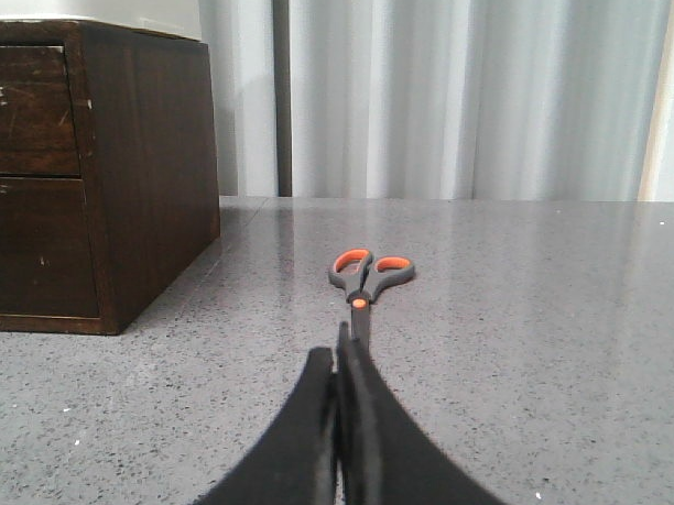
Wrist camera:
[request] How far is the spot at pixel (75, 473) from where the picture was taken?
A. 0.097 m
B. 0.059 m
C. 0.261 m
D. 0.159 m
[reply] C. 0.261 m
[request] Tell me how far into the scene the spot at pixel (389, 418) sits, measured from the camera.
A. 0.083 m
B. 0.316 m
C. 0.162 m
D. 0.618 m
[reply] A. 0.083 m
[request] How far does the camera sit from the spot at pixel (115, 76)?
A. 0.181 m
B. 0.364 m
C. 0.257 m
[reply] B. 0.364 m
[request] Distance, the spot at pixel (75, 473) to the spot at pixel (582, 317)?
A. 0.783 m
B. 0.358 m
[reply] B. 0.358 m
